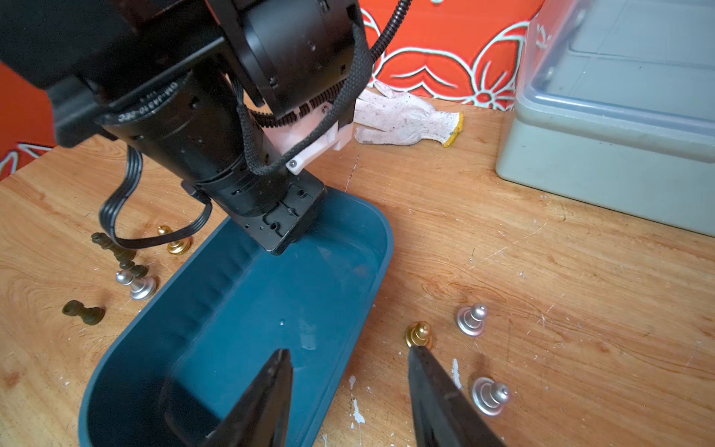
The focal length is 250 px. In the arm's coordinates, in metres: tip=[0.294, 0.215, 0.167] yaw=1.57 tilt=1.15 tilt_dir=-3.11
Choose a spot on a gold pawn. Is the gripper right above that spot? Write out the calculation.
Gold pawn: at (418, 334)
Where the gripper would land: (362, 403)
Error right in the image ≈ 0.048 m
Error up in the image ≈ 0.042 m
Image right, in the arm's axes = (cos(yaw), sin(yaw)) = (cos(1.57), sin(1.57)) = (0.001, 1.000)
Image up, in the arm's axes = (-sin(yaw), cos(yaw)) = (-1.000, 0.001)
Move = error right × image right + error up × image up = 0.048 × (0.001, 1.000) + 0.042 × (-1.000, 0.001) = (-0.042, 0.048) m
New position = tip + move = (0.294, 0.215) + (-0.042, 0.048) = (0.252, 0.263) m
Distance to move = √((-0.042)² + 0.048²) = 0.064 m
Lined up (within 0.02 m)? 0.064 ≥ 0.02, so no
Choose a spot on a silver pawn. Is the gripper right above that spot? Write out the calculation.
Silver pawn: at (470, 315)
Where the gripper would land: (362, 403)
Error right in the image ≈ 0.103 m
Error up in the image ≈ 0.063 m
Image right, in the arm's axes = (cos(yaw), sin(yaw)) = (cos(1.57), sin(1.57)) = (0.001, 1.000)
Image up, in the arm's axes = (-sin(yaw), cos(yaw)) = (-1.000, 0.001)
Move = error right × image right + error up × image up = 0.103 × (0.001, 1.000) + 0.063 × (-1.000, 0.001) = (-0.063, 0.103) m
New position = tip + move = (0.294, 0.215) + (-0.063, 0.103) = (0.231, 0.318) m
Distance to move = √((-0.063)² + 0.103²) = 0.121 m
Lined up (within 0.02 m)? 0.121 ≥ 0.02, so no
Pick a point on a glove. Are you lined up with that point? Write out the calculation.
Glove: at (406, 120)
Where the gripper would land: (362, 403)
Error right in the image ≈ 0.080 m
Error up in the image ≈ 0.364 m
Image right, in the arm's axes = (cos(yaw), sin(yaw)) = (cos(1.57), sin(1.57)) = (0.001, 1.000)
Image up, in the arm's axes = (-sin(yaw), cos(yaw)) = (-1.000, 0.001)
Move = error right × image right + error up × image up = 0.080 × (0.001, 1.000) + 0.364 × (-1.000, 0.001) = (-0.364, 0.080) m
New position = tip + move = (0.294, 0.215) + (-0.364, 0.080) = (-0.070, 0.295) m
Distance to move = √((-0.364)² + 0.080²) = 0.373 m
Lined up (within 0.02 m)? 0.373 ≥ 0.02, so no
